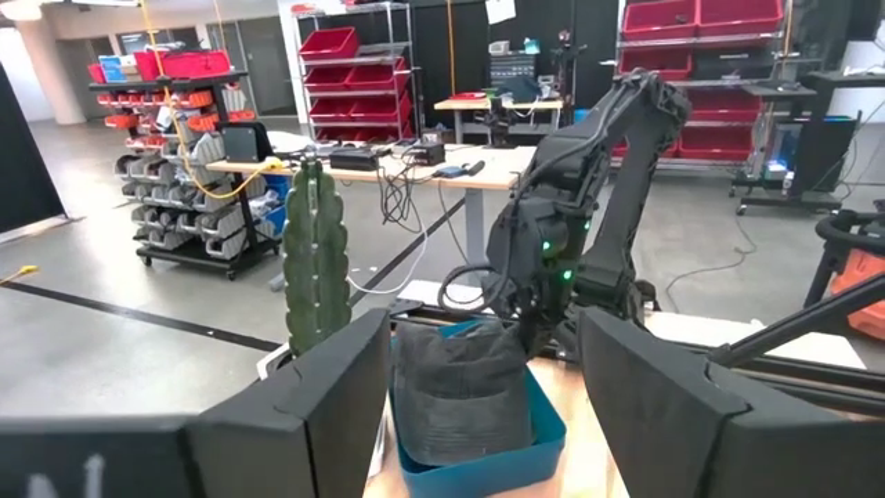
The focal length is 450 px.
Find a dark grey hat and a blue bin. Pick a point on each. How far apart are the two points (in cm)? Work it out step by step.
Dark grey hat: pixel (459, 374), depth ≈ 53.0 cm
Blue bin: pixel (508, 471), depth ≈ 48.8 cm
Gap across the image ≈ 10.9 cm
Depth gap = 53.0 - 48.8 = 4.2 cm
Total distance = √(gap across the image² + depth gap²) = √(10.9² + 4.2²) = 11.7 cm
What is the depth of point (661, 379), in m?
0.07
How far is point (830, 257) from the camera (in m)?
2.14
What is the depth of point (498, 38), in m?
5.01
